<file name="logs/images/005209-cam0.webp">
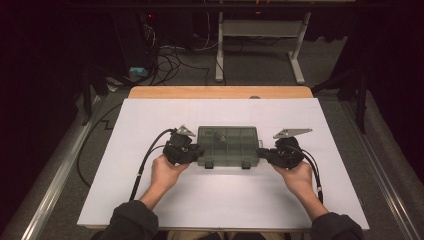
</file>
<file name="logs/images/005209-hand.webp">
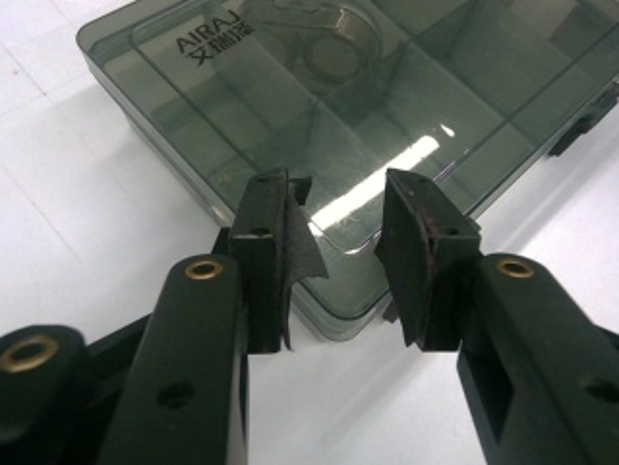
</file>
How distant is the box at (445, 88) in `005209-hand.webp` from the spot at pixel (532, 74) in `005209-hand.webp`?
The segment joining the spot at pixel (532, 74) in `005209-hand.webp` and the box at (445, 88) in `005209-hand.webp` has a length of 1.4 in.
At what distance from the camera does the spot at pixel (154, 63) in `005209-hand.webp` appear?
In camera coordinates, the spot at pixel (154, 63) in `005209-hand.webp` has a depth of 5.5 in.
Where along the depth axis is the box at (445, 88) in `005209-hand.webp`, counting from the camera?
The camera is separated from the box at (445, 88) in `005209-hand.webp` by 6.2 in.
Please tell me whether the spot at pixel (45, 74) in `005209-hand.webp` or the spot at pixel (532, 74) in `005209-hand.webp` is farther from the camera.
Between the spot at pixel (45, 74) in `005209-hand.webp` and the spot at pixel (532, 74) in `005209-hand.webp`, the one lying at greater depth is the spot at pixel (45, 74) in `005209-hand.webp`.
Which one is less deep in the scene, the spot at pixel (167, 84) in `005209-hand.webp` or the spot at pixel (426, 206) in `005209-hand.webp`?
Out of the spot at pixel (167, 84) in `005209-hand.webp` and the spot at pixel (426, 206) in `005209-hand.webp`, closest to the camera is the spot at pixel (426, 206) in `005209-hand.webp`.
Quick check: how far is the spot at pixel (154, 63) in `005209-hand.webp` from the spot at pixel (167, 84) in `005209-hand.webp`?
The 3D distance between the spot at pixel (154, 63) in `005209-hand.webp` and the spot at pixel (167, 84) in `005209-hand.webp` comes to 0.4 in.
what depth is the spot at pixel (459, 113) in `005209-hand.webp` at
The camera sees the spot at pixel (459, 113) in `005209-hand.webp` at a depth of 5.9 in.
